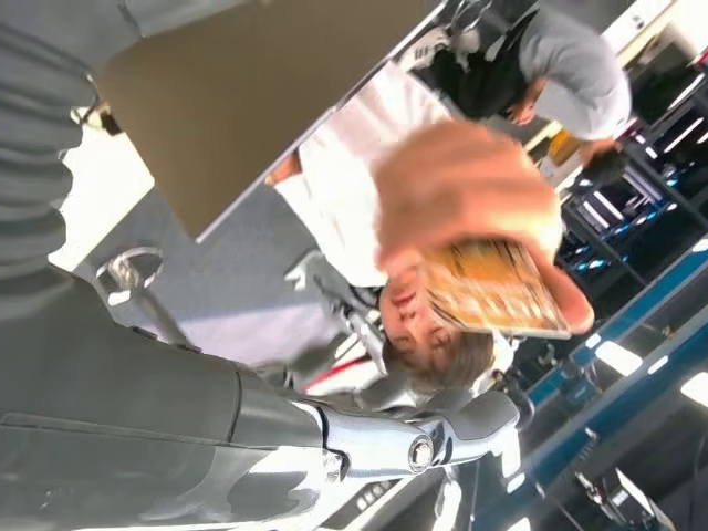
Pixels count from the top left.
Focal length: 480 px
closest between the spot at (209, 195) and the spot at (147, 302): the spot at (209, 195)
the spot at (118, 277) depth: 2092 mm
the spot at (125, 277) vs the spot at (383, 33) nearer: the spot at (383, 33)
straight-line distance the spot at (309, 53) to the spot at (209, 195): 115 mm
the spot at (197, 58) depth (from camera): 366 mm
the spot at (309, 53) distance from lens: 319 mm
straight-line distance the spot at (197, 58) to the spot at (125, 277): 1946 mm
